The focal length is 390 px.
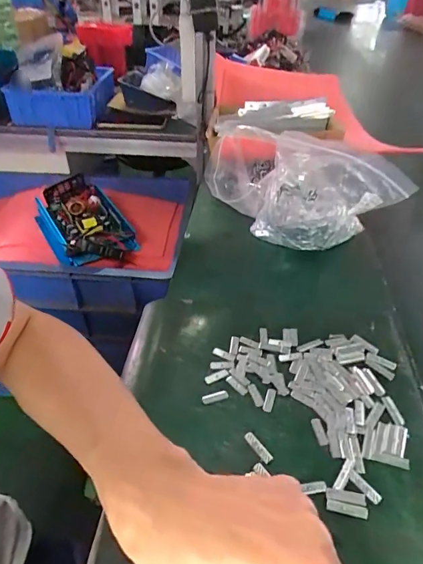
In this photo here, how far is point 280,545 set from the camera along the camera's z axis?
186 mm

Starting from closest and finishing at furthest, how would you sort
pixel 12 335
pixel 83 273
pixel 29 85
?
pixel 12 335
pixel 83 273
pixel 29 85

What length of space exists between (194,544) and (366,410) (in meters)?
0.243

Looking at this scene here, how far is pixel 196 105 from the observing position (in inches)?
30.93

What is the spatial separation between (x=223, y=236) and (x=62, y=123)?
47.4cm

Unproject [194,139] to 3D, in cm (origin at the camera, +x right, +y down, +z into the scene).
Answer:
(-3.9, -32.0, 87.3)

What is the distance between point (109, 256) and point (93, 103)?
1.189 feet

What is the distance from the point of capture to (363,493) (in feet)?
1.052

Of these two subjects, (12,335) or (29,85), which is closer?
(12,335)

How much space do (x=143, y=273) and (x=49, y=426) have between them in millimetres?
437

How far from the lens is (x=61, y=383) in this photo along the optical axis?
0.965 feet

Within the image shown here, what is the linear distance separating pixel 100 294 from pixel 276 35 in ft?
2.868

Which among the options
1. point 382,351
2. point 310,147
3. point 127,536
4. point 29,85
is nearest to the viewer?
point 127,536

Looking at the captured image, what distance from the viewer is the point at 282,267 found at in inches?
23.71

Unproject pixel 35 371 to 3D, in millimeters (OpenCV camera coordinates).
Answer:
(-135, 68, 305)

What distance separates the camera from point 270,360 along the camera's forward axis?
423mm

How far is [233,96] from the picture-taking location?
35.89 inches

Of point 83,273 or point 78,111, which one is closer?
point 83,273

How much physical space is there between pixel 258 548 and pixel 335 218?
410mm

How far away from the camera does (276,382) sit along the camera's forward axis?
403mm

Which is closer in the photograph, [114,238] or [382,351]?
[382,351]

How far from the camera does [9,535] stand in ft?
1.307

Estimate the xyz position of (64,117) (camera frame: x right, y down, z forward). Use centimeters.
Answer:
(-30.5, -34.3, 80.9)
